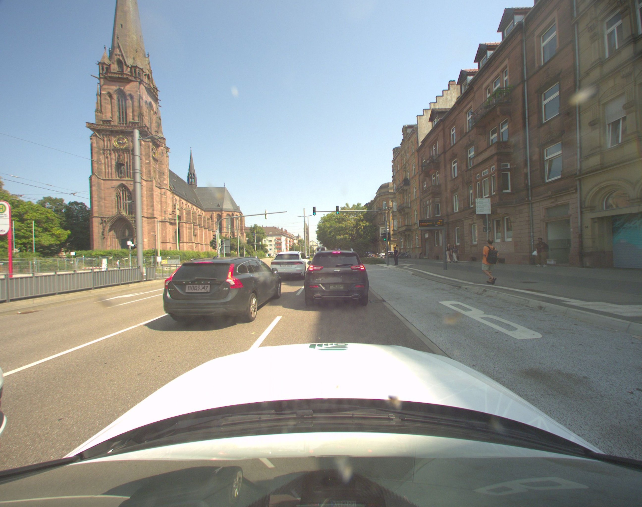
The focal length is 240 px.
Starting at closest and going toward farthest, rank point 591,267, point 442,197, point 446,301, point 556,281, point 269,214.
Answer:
point 446,301 < point 556,281 < point 591,267 < point 269,214 < point 442,197

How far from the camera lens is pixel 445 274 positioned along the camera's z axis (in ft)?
42.6

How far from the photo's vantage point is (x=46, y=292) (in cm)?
921

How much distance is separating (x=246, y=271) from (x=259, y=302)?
4.29ft

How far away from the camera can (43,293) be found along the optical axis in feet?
29.8

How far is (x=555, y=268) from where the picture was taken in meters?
13.0

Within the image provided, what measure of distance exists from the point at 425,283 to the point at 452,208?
19.2 meters

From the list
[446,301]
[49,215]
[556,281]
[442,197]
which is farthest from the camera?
[49,215]

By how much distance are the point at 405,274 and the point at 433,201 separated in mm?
17037

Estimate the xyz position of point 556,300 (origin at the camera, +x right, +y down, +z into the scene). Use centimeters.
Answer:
(541, 111, 563)

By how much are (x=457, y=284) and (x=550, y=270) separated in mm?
7341

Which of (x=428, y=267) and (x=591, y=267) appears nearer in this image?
(x=591, y=267)

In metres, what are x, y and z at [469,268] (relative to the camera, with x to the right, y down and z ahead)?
(9.55, 1.05, 15.91)

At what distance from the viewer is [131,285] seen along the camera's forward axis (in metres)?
12.9

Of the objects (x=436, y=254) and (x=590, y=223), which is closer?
(x=590, y=223)

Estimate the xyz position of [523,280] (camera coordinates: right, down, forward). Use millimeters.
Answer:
(8220, 1176, 9991)

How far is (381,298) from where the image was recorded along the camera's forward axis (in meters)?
7.99

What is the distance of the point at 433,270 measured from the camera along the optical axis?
15.2 meters

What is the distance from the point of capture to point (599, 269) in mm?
11672

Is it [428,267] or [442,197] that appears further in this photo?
[442,197]

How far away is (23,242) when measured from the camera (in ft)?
134

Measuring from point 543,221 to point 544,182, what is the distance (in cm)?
240

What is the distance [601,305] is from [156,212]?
78.0 meters
